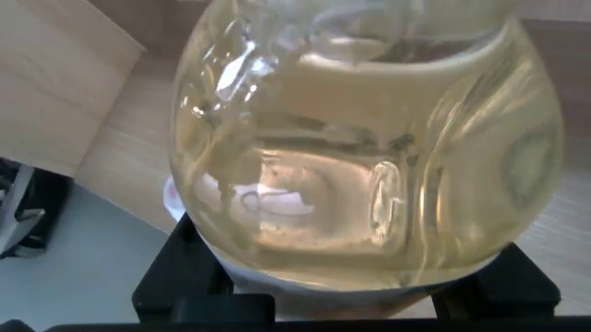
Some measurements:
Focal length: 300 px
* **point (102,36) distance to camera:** 59 centimeters
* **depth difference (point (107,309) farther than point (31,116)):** 79 centimeters
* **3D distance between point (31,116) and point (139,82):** 21 centimeters
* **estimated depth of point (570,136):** 36 centimeters
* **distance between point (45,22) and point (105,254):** 124 centimeters
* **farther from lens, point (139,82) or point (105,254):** point (105,254)
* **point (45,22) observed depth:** 52 centimeters
